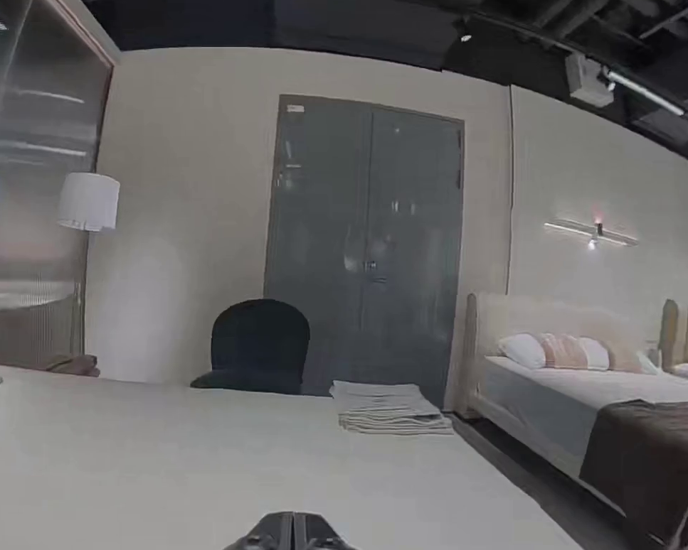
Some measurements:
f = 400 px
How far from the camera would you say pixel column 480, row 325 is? about 279.8 cm
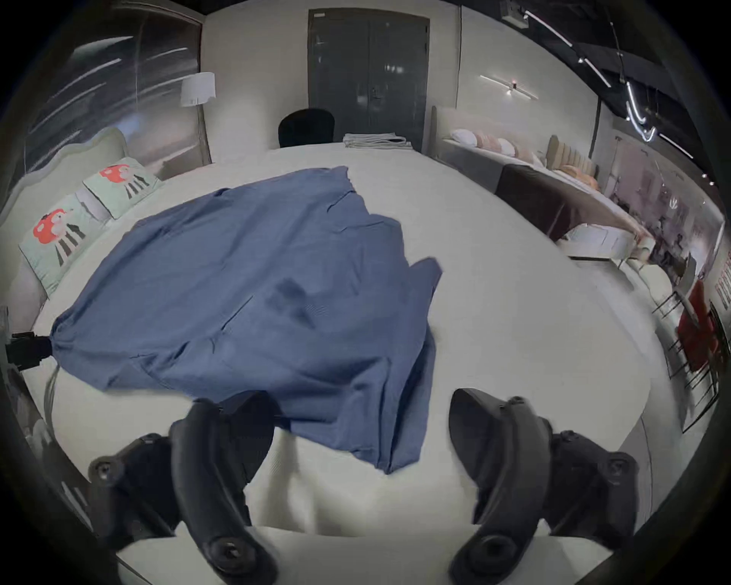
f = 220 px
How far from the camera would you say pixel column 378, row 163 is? about 57.8 cm
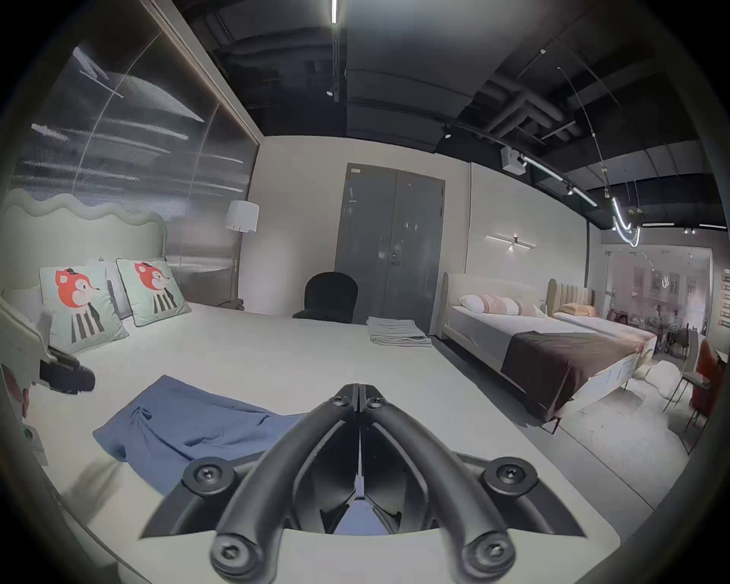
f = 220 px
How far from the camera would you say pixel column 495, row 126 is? about 236.7 cm
